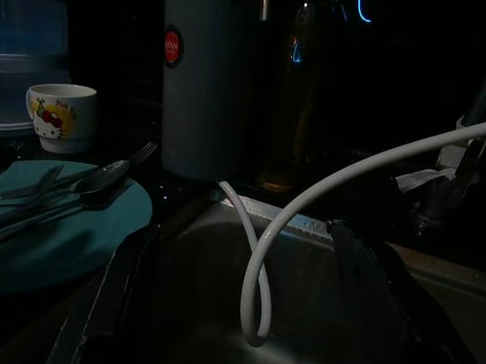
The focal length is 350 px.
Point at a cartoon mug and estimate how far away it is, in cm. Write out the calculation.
Pixel: (62, 108)
Edges: (31, 118), (95, 118)
Apparent size = 95 - 31 = 64 px
Actual size ≈ 8.0 cm
Distance from the camera = focal length * actual size / apparent size = 350 * 8.0 / 64 = 43.8 cm
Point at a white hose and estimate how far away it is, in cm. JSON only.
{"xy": [284, 217], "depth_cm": 28.4}
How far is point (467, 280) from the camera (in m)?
0.361
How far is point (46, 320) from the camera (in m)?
0.243
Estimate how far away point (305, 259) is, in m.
0.416
